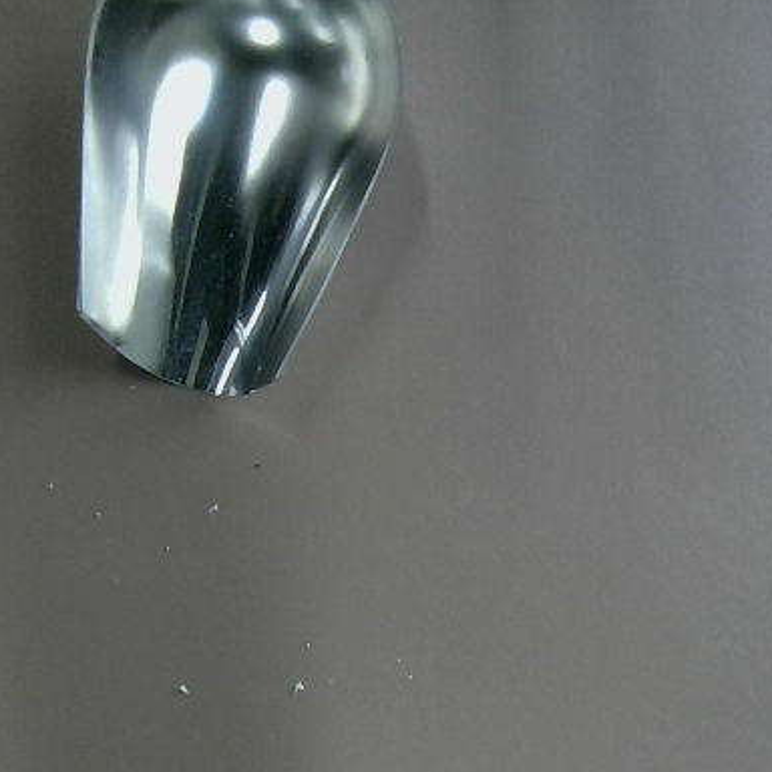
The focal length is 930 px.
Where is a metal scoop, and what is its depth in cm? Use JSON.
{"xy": [230, 173], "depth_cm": 29.7}
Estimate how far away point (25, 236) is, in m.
0.320
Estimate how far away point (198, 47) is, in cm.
29.0
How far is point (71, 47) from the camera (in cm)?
32.2
